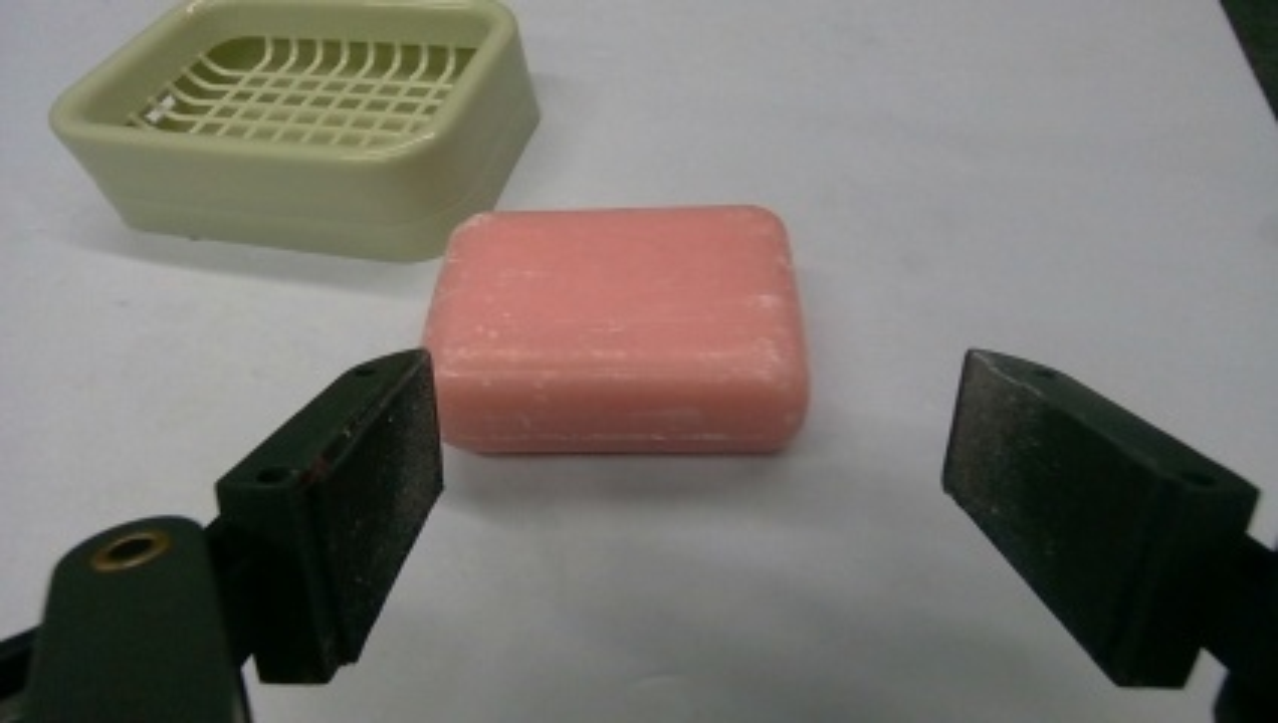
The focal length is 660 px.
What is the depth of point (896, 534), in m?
0.130
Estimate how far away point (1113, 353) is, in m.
0.152
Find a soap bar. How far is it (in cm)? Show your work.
Location: (619, 326)
Endpoints: (426, 329), (803, 329)
Span in the image = 803 - 426 = 377 px
Physical span ≈ 7.5 cm
Depth = focal length × physical span / span in the image = 660 × 7.5 / 377 = 13.1 cm
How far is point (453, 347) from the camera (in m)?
0.126
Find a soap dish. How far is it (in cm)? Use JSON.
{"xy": [308, 122], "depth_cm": 20.4}
